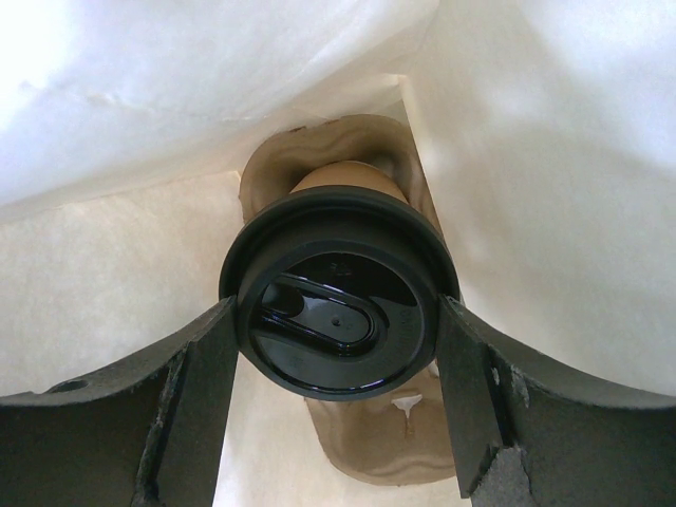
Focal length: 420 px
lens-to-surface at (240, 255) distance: 15.4 centimeters
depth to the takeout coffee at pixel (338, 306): 15.1 centimeters
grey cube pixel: can't see any grey cube
